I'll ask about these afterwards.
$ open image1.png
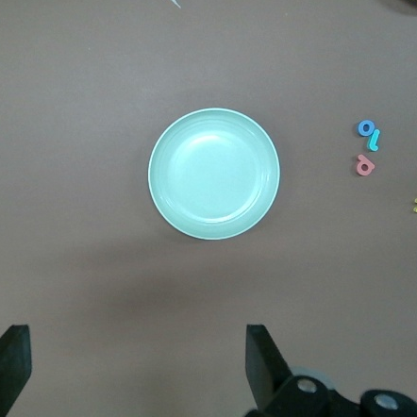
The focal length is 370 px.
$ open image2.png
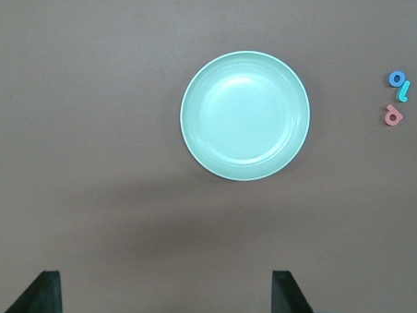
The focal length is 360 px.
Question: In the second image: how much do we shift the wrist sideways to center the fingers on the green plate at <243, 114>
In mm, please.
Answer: right: 94 mm

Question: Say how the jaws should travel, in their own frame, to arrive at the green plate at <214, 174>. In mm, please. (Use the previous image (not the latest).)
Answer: right: 90 mm, then up: 59 mm, then forward: 408 mm

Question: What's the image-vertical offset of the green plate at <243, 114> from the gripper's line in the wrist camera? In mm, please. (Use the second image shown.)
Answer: up: 72 mm

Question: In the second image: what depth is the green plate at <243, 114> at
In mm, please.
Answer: 561 mm

